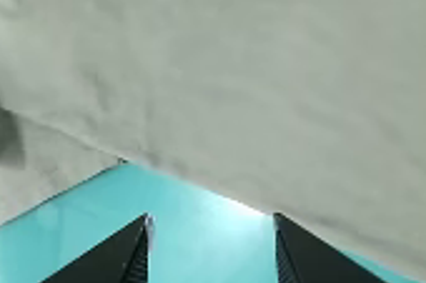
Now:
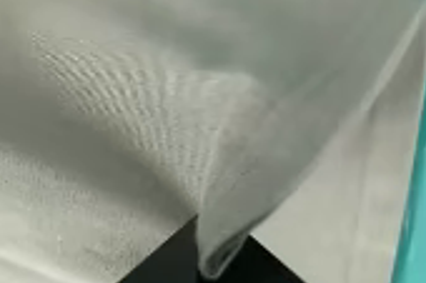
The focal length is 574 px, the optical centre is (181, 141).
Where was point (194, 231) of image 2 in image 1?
on the gripper
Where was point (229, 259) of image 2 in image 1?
on the gripper
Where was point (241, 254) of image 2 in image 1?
on the gripper
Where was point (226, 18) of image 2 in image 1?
out of view
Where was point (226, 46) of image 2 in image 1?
out of view
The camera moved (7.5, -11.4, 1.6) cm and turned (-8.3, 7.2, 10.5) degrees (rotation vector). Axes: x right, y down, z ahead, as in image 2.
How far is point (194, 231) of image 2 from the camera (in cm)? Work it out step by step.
In image 1: it moves with the camera, so can't triangulate
Depth by eye ≈ 15.2 cm
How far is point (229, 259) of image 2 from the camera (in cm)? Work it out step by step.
In image 1: it moves with the camera, so can't triangulate
Depth by eye ≈ 13.5 cm
